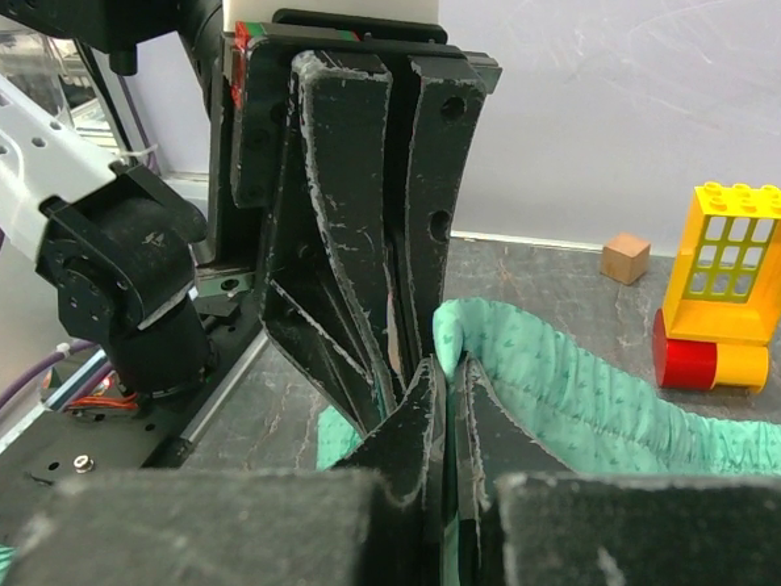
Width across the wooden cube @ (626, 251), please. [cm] 4.0 centimetres
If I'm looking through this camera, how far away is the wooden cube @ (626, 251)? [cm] 47.6 centimetres
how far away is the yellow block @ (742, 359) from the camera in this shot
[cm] 36.5 centimetres
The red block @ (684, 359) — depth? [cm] 37.1 centimetres
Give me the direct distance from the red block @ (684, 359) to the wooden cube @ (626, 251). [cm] 13.3 centimetres
